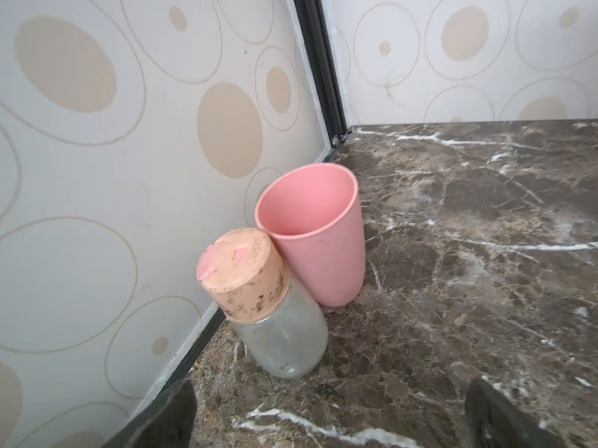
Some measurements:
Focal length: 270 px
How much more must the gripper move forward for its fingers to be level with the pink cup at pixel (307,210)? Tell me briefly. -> That'd be 16.1 cm.
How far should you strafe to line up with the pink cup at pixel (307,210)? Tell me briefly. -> Roughly 2.0 cm to the left for the pink cup at pixel (307,210).
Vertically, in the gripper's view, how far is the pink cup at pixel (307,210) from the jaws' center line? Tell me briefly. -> Jog 0.3 cm up.
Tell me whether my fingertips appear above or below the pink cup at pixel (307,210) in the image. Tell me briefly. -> The fingertips appear below the pink cup at pixel (307,210) in the image.
